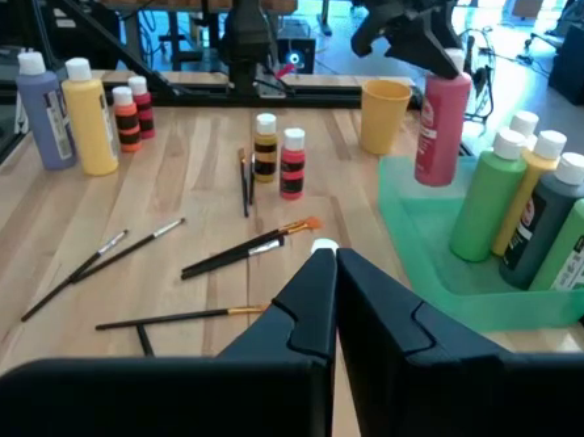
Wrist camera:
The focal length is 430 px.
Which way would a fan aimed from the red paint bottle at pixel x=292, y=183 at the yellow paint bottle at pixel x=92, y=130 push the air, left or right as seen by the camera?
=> left
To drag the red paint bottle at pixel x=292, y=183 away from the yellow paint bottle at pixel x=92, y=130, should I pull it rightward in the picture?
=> yes
